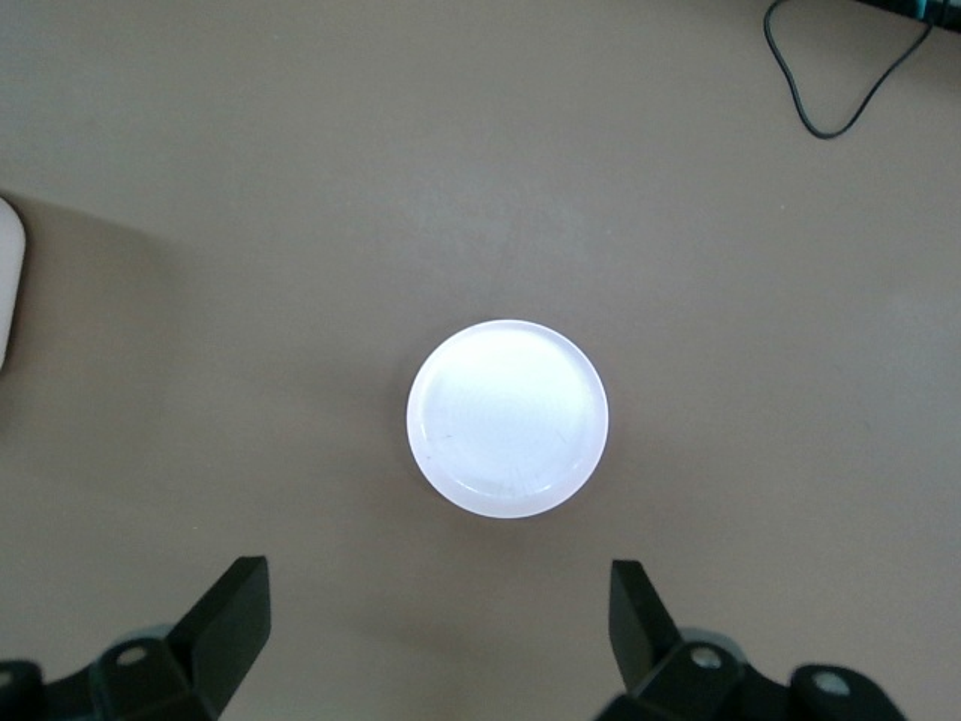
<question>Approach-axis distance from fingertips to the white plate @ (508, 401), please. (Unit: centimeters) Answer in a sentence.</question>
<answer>The remaining forward travel before the fingers are even with the white plate @ (508, 401) is 38.2 centimeters.</answer>
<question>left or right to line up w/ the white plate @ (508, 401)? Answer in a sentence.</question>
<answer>To grasp the white plate @ (508, 401), the jaws have to slide right.</answer>
